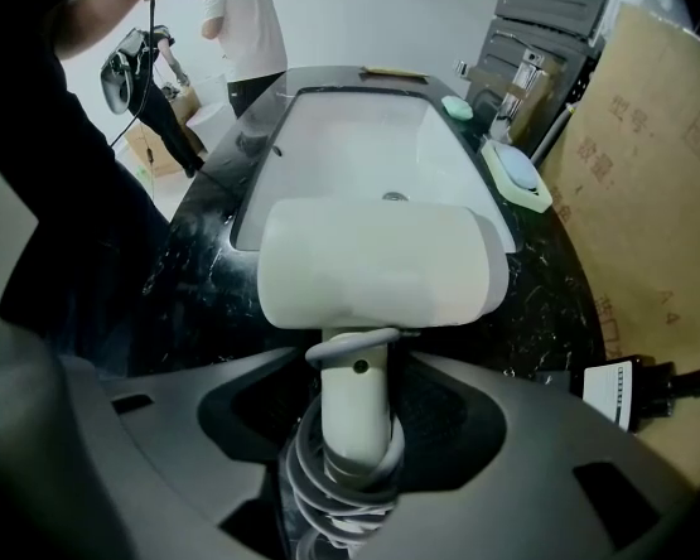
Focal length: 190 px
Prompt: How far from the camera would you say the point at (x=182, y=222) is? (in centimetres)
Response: 16.2

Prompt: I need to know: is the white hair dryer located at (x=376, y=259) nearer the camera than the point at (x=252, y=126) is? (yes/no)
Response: yes

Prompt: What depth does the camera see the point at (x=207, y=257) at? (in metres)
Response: 0.148

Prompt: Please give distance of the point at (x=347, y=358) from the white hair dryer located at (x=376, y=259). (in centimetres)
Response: 4.6

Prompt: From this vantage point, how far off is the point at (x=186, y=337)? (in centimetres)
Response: 12.3

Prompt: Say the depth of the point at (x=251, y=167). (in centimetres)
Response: 19.5

